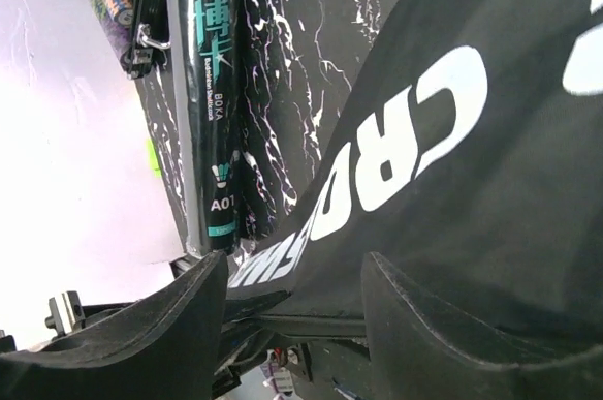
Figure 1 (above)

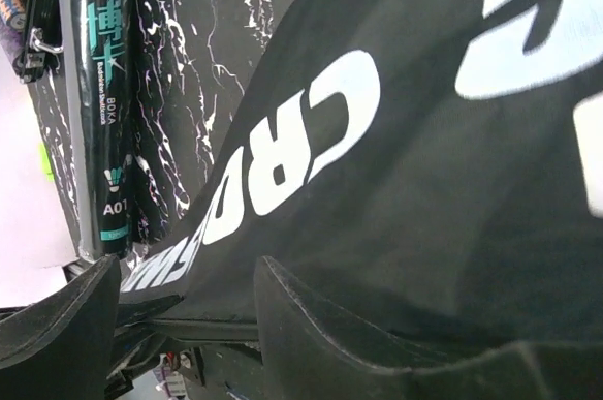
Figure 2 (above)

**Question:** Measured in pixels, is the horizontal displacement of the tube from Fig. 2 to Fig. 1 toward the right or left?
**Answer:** Right

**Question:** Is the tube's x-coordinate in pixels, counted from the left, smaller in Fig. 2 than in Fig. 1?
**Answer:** Yes

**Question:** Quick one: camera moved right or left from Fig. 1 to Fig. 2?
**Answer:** Right

